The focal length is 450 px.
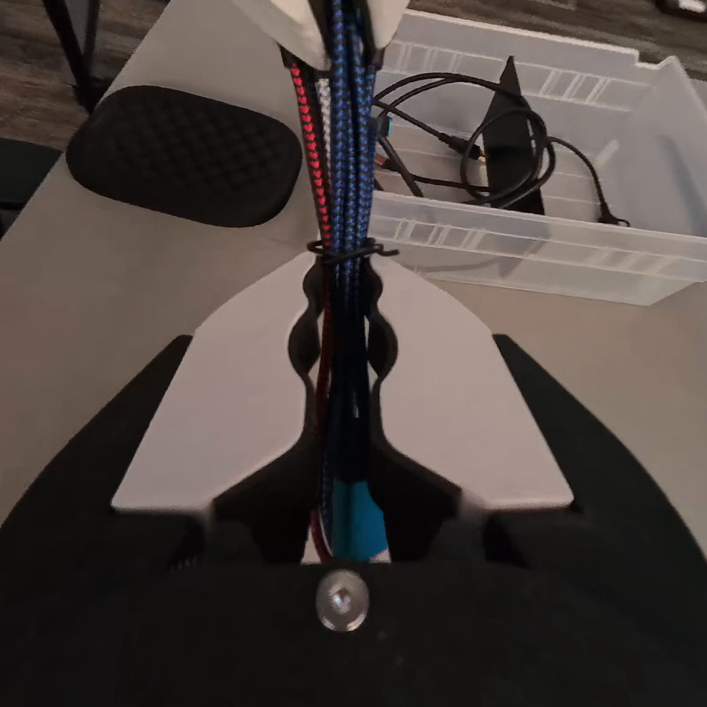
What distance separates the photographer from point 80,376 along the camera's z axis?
0.294 metres

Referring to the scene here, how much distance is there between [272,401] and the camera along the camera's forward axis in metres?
0.082

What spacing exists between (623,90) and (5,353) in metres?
0.542

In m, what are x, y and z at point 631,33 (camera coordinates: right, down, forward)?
(1.330, -1.546, 1.959)

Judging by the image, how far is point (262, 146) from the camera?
368mm

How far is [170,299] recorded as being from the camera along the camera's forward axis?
322 millimetres

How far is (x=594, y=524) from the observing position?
0.218 ft

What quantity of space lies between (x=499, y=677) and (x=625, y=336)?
1.243ft

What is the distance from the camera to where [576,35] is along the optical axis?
1.875m

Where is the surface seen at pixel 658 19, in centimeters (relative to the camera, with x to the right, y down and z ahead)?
(154.0, -170.1, 205.5)

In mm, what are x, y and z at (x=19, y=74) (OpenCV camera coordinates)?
(-1061, -891, 1294)

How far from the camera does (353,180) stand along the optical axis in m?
0.111

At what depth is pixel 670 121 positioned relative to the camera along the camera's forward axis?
1.187ft

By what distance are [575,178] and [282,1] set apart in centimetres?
43.2

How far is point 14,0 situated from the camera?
4.646ft
